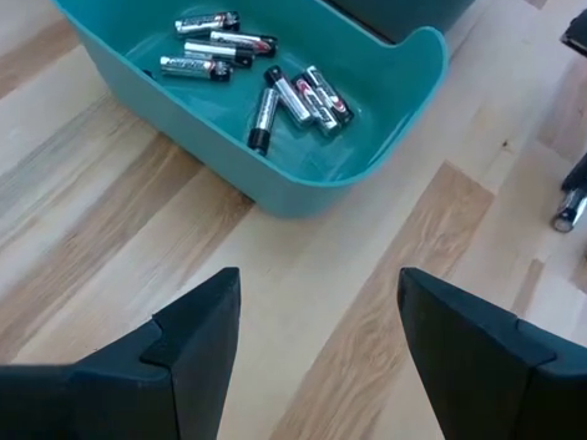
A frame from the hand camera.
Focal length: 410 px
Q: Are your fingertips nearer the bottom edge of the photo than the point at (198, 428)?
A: No.
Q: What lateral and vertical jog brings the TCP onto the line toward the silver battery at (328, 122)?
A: Move 0.9 inches right and 0.9 inches up to align with the silver battery at (328, 122).
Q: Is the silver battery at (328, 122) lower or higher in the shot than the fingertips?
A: The silver battery at (328, 122) is higher in the shot.
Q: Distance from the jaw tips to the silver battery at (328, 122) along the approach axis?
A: Roughly 7.7 inches.
